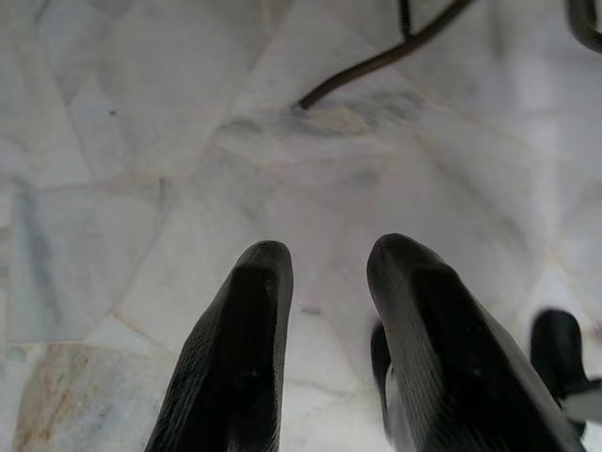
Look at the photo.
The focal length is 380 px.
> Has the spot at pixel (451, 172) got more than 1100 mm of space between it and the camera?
no
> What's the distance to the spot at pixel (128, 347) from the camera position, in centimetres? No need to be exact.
71 cm, roughly.
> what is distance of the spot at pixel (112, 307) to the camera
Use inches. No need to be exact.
Around 29 in.
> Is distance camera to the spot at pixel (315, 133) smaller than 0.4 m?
no
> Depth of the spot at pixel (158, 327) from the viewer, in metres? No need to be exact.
I'd say 0.70 m.
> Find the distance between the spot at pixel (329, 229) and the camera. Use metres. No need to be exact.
The depth is 0.67 m.
